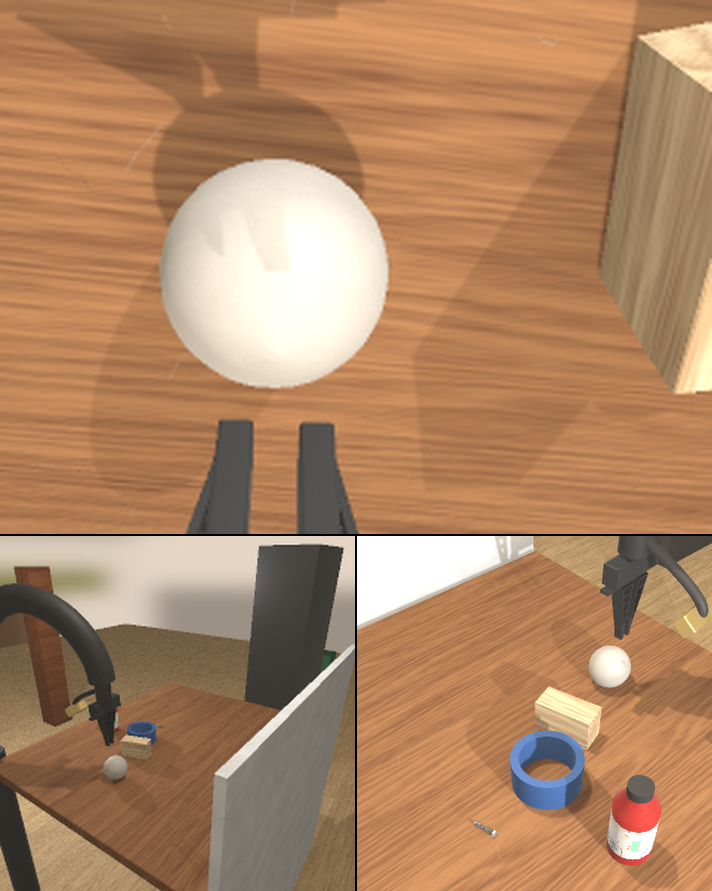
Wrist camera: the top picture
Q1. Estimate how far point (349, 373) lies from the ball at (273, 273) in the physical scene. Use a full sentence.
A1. The real-world distance between the ball at (273, 273) and point (349, 373) is approximately 4.8 in.

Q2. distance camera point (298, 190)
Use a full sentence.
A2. Relative to the camera, point (298, 190) sits at a depth of 6.3 in.

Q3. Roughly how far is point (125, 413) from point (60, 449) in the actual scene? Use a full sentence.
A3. Point (60, 449) lies at a distance from point (125, 413) of about 1.7 in.

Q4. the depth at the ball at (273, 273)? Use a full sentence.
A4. The estimated depth of the ball at (273, 273) from the camera is 5.9 in.

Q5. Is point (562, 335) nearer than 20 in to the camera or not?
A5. Yes.

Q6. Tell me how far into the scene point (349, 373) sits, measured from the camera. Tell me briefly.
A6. In camera coordinates, point (349, 373) has a depth of 10.3 in.

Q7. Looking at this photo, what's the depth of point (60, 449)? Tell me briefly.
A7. The picture puts point (60, 449) at a depth of 11.0 in.

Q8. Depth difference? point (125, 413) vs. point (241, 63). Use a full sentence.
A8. Behind point (241, 63), at a greater camera distance, sits point (125, 413), by 3.6 in.

